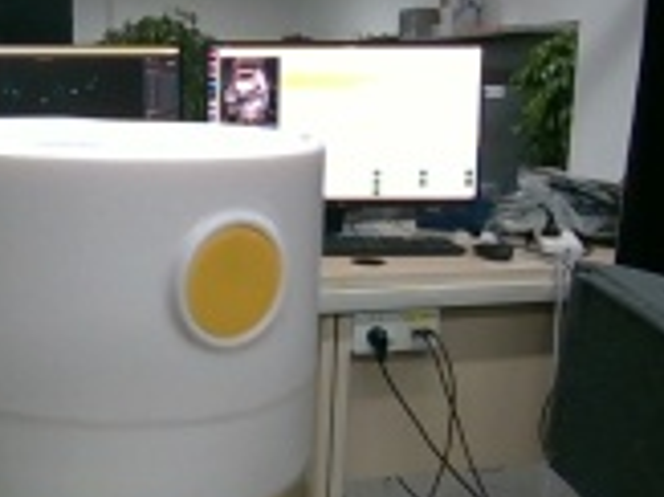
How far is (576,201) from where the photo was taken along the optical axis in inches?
73.04

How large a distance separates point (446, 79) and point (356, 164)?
230 millimetres

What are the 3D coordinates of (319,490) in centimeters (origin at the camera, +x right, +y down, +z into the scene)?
(-2.7, 42.0, 156.4)

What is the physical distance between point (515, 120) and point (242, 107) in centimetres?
341.4

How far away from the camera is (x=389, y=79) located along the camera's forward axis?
1.758 metres

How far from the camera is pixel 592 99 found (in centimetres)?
242.9

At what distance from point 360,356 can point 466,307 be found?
0.669 ft

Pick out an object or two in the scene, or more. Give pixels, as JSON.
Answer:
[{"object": "jar", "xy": [116, 368]}]

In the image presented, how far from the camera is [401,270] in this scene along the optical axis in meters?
1.599

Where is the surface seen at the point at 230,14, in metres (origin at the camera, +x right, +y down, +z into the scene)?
(-0.687, -1.563, 5.904)

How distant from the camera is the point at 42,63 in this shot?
65.04 inches

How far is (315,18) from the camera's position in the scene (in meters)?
6.251

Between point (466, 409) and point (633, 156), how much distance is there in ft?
1.776

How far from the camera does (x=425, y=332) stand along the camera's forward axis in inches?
61.39

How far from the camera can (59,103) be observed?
167.9cm
